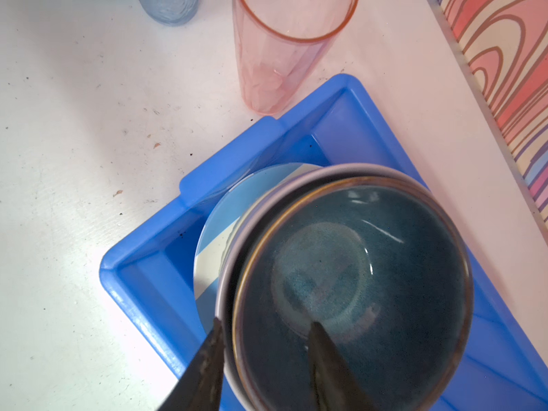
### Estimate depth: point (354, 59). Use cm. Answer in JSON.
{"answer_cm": 30.2}

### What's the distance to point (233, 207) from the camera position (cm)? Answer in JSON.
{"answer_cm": 21.6}

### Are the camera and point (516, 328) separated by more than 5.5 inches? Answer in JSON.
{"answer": true}

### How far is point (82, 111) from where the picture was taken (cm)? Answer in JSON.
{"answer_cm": 24.1}

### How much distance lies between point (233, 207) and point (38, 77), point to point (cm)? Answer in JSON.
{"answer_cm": 24.7}

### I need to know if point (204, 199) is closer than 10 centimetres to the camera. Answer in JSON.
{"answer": false}

